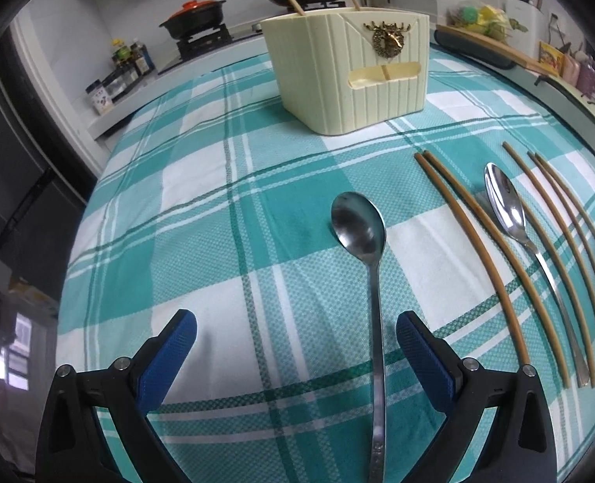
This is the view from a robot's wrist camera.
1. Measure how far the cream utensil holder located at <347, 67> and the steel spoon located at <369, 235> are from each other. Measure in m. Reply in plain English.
About 0.145 m.
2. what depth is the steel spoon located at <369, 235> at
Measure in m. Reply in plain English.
Estimated at 0.146 m.
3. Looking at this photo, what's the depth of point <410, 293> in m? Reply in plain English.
It's 0.127 m away.
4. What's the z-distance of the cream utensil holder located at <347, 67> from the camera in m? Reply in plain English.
0.163 m, roughly.
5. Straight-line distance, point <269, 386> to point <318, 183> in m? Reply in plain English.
Best guess: 0.148 m.
